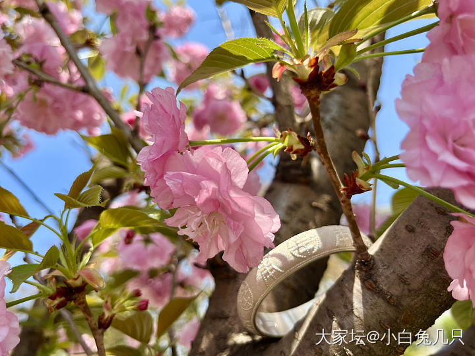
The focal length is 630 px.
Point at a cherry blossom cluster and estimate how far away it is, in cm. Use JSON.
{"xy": [204, 189], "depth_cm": 23.9}
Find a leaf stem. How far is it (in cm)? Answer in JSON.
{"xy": [423, 193], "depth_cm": 25.9}
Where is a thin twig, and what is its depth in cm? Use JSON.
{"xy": [336, 182], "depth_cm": 26.9}
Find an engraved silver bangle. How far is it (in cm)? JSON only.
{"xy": [282, 270], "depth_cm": 30.2}
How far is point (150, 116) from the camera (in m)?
0.265
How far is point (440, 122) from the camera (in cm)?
20.7
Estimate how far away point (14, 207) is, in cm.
30.0
